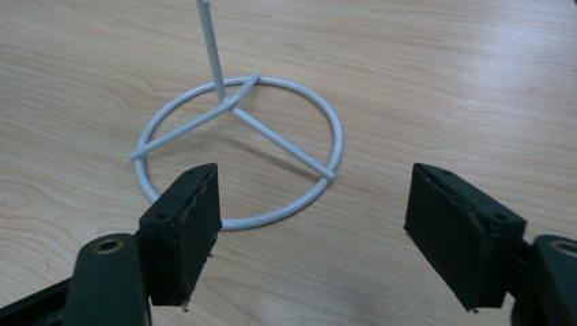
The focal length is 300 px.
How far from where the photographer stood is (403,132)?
0.20m

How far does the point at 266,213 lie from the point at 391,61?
0.18m

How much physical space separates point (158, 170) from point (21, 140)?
0.11 m

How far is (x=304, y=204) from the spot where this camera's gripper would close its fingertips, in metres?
0.05

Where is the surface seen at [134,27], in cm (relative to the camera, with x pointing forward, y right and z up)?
(31.7, -16.6, 14.6)

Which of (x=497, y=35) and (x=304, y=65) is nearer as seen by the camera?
(x=304, y=65)

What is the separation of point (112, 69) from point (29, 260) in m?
0.18

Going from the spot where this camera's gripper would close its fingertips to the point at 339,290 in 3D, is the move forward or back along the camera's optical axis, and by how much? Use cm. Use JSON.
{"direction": "forward", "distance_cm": 2.4}

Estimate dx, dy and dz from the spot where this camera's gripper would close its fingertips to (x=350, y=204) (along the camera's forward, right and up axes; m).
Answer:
(0.053, 0.026, -0.017)

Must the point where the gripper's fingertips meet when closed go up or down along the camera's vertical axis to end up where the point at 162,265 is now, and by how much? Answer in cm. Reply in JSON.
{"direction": "down", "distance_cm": 1.7}

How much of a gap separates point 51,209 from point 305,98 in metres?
0.18

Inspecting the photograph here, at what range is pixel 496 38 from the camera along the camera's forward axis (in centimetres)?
28.4

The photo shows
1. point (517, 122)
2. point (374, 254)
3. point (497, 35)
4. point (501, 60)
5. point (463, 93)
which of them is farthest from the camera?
point (497, 35)

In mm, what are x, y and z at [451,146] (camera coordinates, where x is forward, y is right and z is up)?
(193, 107, 11)

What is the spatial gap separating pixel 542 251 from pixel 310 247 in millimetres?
101

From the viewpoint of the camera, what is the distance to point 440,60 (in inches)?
10.23

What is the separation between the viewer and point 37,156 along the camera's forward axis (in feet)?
0.64

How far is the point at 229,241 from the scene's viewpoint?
153 mm

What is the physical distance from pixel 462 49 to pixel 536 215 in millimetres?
177

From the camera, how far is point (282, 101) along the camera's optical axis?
0.743 feet

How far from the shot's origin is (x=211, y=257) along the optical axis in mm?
147

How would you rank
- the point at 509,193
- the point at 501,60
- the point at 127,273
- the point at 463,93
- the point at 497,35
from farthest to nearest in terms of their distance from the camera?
the point at 497,35 > the point at 501,60 > the point at 463,93 > the point at 509,193 > the point at 127,273

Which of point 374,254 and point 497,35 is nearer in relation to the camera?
point 374,254

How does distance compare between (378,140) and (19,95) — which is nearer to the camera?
(378,140)

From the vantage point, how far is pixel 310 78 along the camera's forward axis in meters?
0.25

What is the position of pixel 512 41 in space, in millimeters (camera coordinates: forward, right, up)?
(279, 213, 116)

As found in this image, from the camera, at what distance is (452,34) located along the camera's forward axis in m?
0.29
